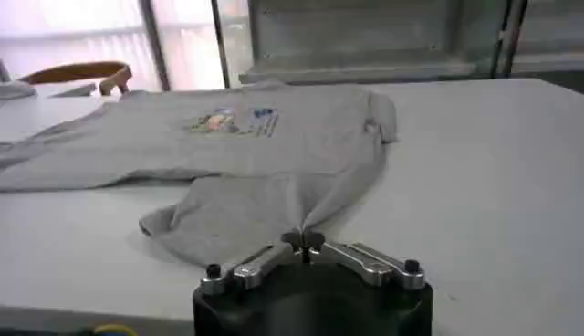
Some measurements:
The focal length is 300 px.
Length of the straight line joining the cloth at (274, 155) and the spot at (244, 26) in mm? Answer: 1349
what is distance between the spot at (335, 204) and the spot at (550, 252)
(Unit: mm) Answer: 154
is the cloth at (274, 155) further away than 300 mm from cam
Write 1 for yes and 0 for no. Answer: 1
